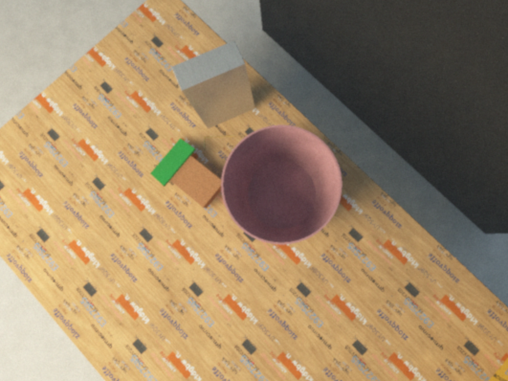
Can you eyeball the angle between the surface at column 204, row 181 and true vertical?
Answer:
90°
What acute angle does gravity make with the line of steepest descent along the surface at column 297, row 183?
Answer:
90°
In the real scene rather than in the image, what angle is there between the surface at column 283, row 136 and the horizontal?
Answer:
85°
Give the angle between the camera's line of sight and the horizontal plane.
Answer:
81°
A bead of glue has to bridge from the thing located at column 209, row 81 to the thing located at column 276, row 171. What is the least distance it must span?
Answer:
10.8 cm
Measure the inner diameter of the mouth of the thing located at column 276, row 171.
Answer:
22.6 cm
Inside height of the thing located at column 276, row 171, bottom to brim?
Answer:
18.3 cm
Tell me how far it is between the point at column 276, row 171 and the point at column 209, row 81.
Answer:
29.4 cm
